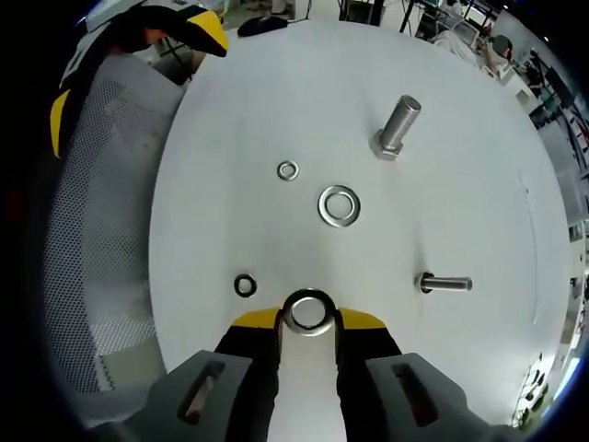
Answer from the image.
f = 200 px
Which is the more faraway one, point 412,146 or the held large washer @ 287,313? point 412,146
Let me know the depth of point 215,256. approx. 14.9 cm
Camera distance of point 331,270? approx. 14.5 cm
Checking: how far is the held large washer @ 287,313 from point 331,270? approx. 4.7 cm
